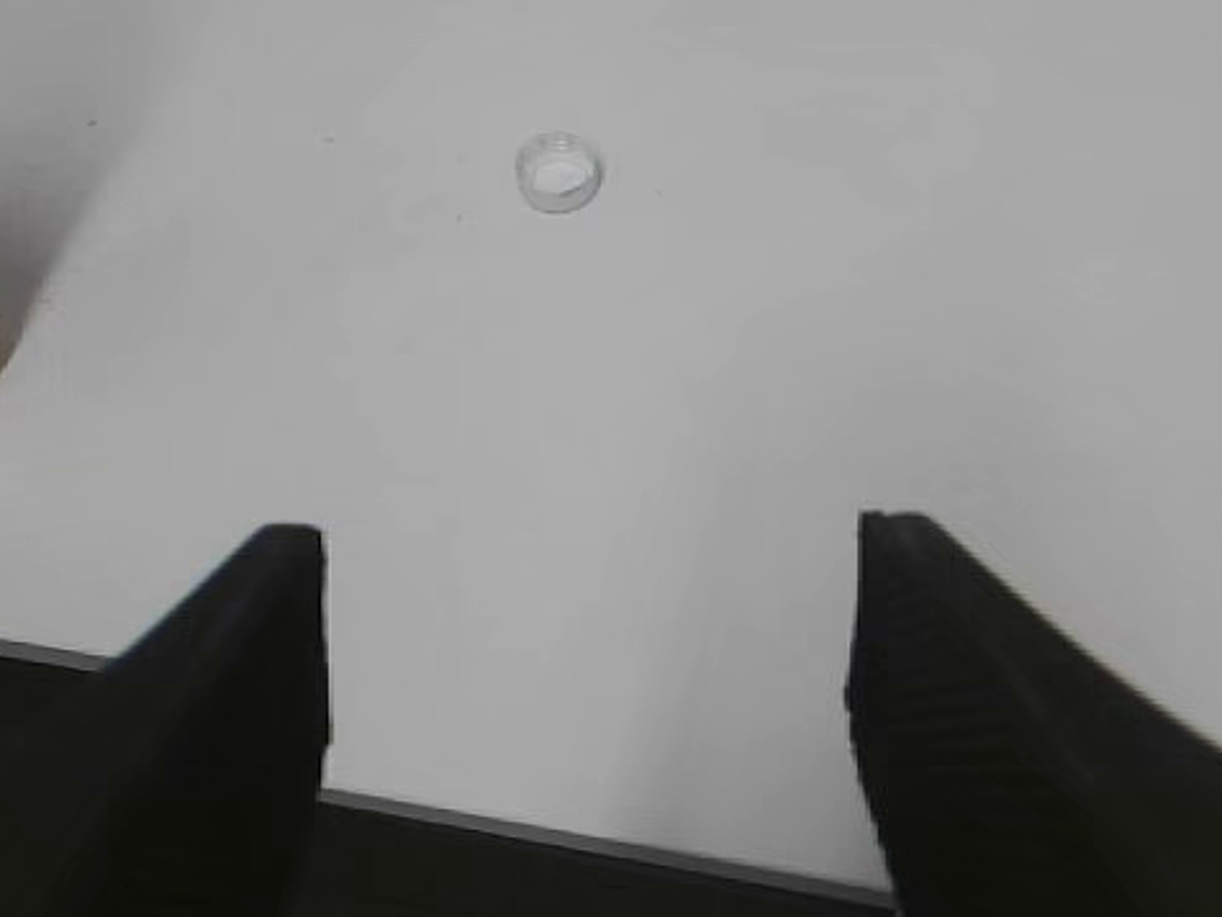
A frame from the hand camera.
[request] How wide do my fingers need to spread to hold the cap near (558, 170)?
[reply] Around 0.032 m, I'd say.
